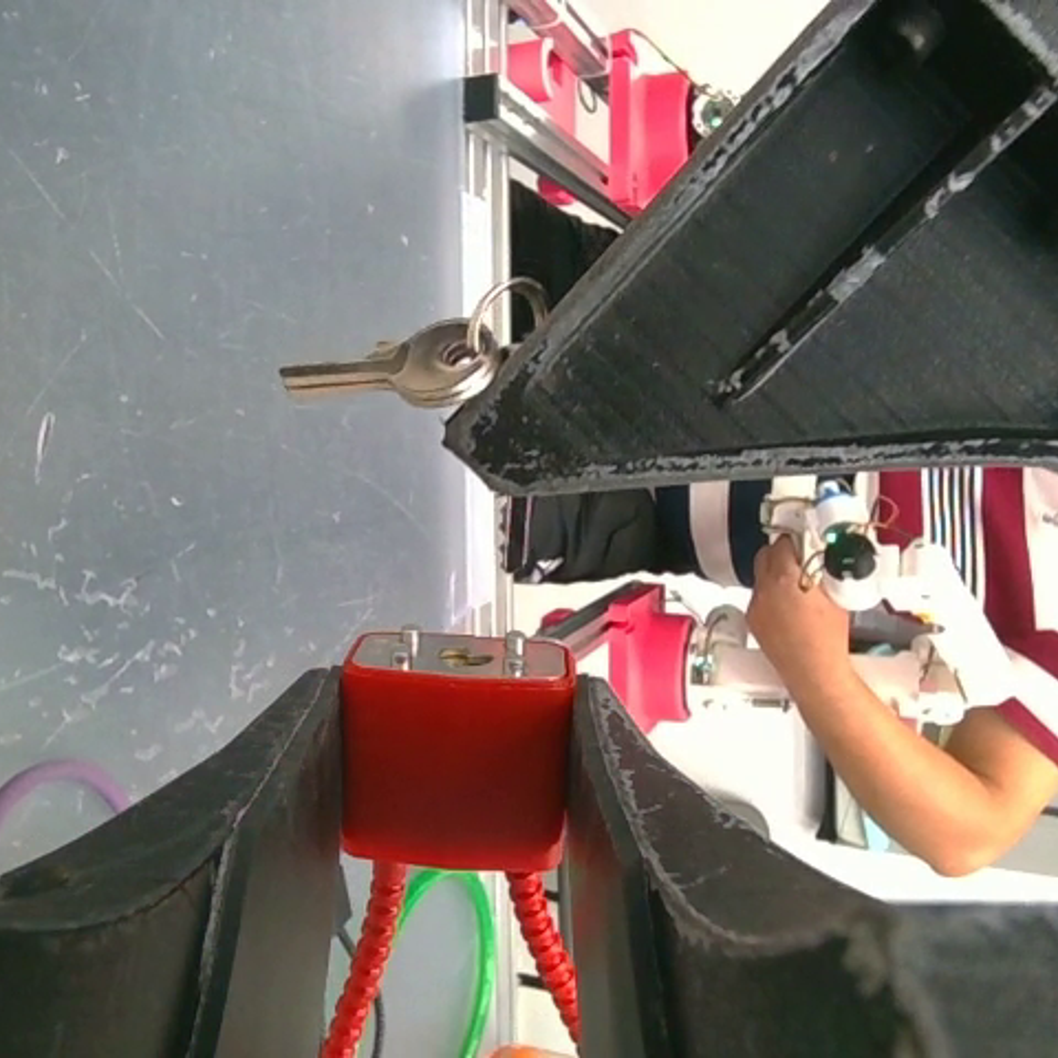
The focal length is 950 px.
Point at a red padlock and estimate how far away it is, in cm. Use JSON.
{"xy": [450, 699], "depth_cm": 13.1}
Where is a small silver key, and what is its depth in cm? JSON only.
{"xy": [433, 369], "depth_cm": 13.0}
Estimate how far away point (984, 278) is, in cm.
11.7
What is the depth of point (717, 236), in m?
0.12
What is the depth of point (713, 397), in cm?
12.4
